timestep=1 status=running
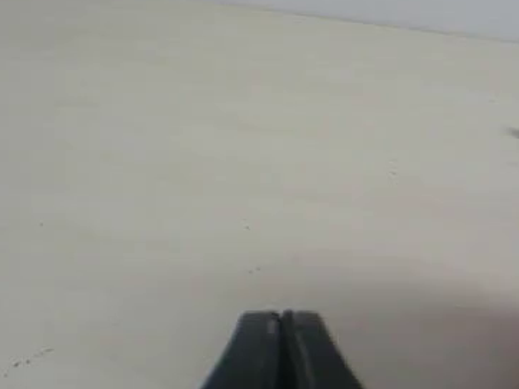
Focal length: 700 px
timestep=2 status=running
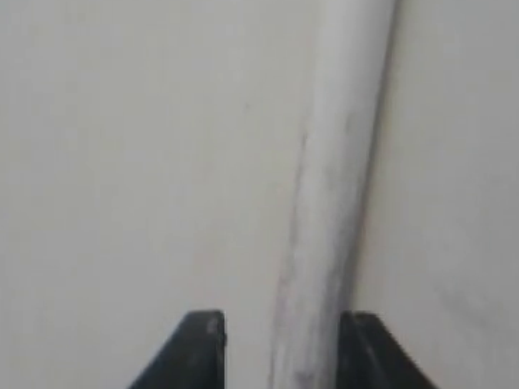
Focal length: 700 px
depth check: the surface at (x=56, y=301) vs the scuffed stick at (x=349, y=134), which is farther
the surface at (x=56, y=301)

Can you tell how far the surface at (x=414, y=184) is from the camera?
about 143 millimetres

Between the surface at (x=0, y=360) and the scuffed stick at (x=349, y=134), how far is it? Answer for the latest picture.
about 122 millimetres

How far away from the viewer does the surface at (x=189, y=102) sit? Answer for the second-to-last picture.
about 513 millimetres

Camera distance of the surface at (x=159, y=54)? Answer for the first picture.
about 567 millimetres

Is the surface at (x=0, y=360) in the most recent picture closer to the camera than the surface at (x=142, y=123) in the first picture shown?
yes

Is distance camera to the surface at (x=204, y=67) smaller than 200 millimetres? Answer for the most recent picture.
yes

